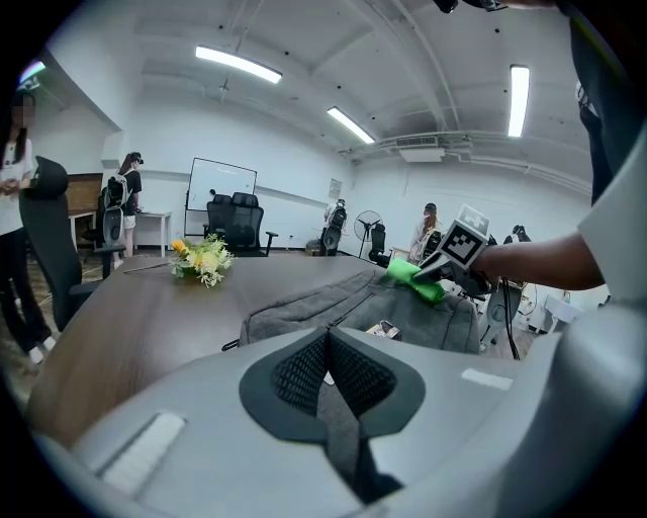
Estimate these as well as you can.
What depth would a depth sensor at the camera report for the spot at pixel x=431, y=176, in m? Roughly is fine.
2.9 m
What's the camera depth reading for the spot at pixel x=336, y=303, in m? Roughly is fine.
0.3 m
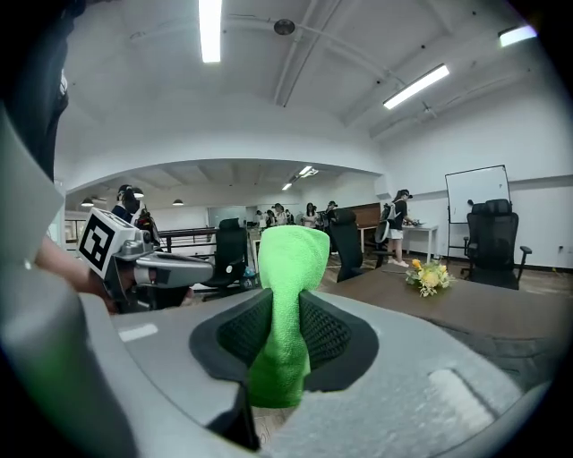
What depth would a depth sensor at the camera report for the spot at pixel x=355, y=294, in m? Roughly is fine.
0.5 m
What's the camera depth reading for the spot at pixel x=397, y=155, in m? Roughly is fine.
2.5 m
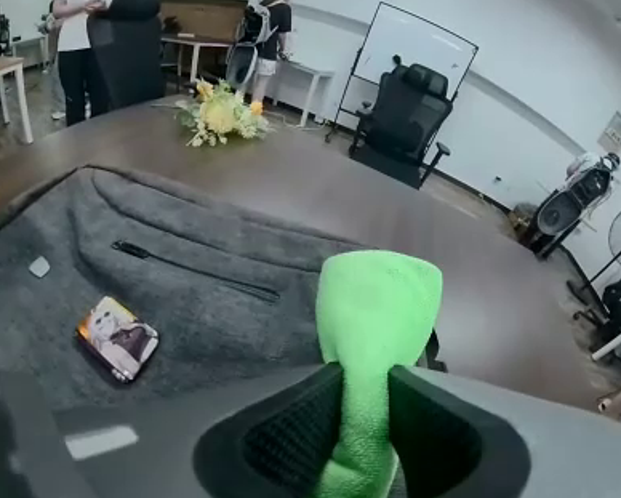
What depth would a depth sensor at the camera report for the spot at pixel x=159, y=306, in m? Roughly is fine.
0.2 m
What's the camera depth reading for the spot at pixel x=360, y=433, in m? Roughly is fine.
0.1 m
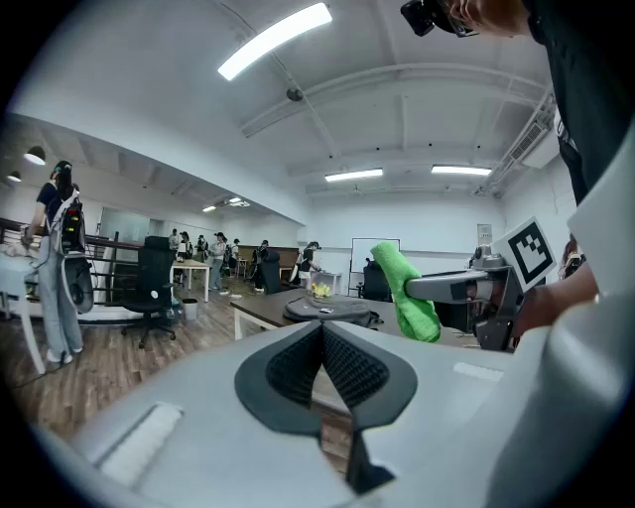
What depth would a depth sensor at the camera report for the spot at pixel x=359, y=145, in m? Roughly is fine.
2.6 m
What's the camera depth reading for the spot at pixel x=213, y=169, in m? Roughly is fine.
1.9 m
